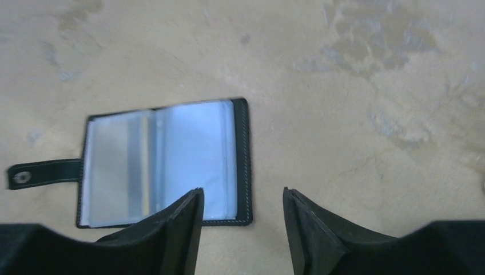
Would the gripper have to move left or right to meet the card holder seen at <164, 151>?

left

Advance the TCP 2.8 cm along its approach direction: would it remain short of the card holder seen at <164, 151>?

Yes.

